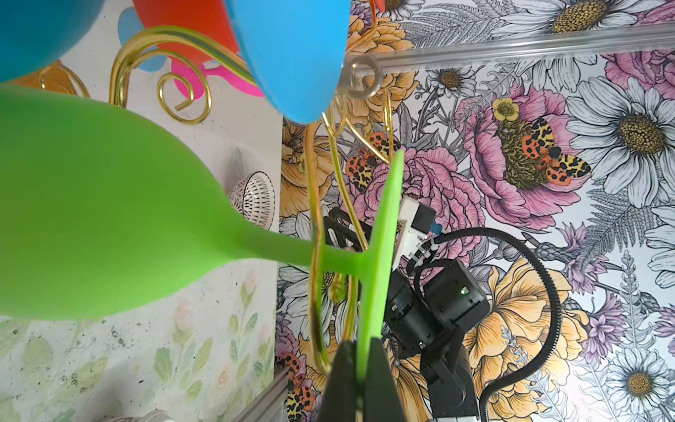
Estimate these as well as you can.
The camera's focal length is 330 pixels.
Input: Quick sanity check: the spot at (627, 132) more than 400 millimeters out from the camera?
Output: yes
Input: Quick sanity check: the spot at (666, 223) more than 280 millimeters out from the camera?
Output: yes
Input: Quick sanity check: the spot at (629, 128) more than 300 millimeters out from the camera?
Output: yes
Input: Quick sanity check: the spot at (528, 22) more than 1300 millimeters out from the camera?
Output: no
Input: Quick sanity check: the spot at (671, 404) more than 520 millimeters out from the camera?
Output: yes
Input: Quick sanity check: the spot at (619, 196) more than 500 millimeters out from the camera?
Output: yes
